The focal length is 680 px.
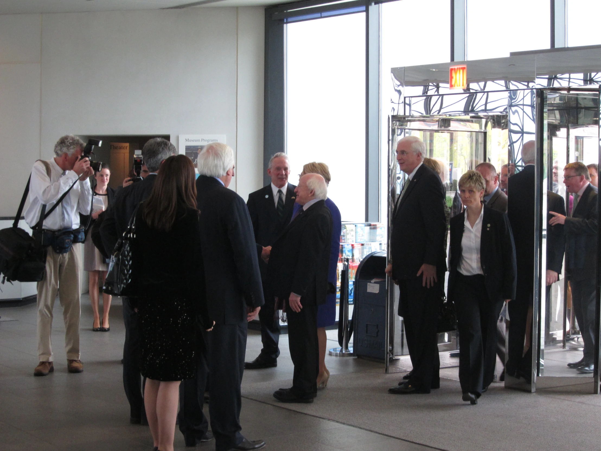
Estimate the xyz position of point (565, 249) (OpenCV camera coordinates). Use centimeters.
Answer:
(193, 17, 498)

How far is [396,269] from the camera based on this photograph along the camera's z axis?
190 inches

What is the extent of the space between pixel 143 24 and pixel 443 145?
6406 mm

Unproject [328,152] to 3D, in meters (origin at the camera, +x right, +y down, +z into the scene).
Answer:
(0.41, -1.09, 10.11)

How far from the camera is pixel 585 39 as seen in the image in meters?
7.47

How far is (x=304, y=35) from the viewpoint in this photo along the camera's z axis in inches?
408

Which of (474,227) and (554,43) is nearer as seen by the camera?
(474,227)

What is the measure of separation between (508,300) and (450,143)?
1530 millimetres

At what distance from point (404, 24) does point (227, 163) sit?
630 cm

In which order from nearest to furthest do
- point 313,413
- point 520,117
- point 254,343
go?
point 313,413 < point 520,117 < point 254,343

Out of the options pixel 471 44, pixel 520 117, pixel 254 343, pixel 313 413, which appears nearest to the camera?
pixel 313 413

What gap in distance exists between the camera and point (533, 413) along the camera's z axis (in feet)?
14.1

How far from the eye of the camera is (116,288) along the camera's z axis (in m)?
3.21

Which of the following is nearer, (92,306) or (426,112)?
(426,112)

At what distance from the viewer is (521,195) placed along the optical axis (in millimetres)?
4984

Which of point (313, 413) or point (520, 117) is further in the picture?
point (520, 117)

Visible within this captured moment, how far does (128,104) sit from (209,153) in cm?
744

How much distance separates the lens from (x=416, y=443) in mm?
3633

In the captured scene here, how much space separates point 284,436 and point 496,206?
2.47 meters

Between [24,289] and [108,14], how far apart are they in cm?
435

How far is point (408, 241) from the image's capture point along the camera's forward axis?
477 cm

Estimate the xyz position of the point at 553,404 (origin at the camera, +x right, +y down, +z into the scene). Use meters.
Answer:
(1.69, 1.19, 4.55)

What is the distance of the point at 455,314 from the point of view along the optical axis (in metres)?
4.84
